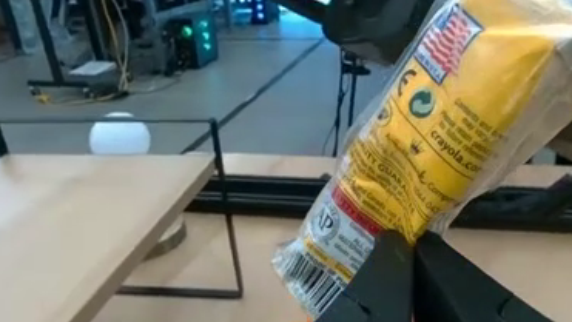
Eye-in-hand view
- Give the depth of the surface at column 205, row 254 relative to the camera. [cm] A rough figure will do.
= 56
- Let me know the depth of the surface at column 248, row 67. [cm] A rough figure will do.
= 464
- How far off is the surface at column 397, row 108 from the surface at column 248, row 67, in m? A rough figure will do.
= 4.64
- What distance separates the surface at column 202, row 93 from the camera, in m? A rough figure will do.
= 3.97
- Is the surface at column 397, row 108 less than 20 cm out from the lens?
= yes
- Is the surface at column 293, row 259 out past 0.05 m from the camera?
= yes
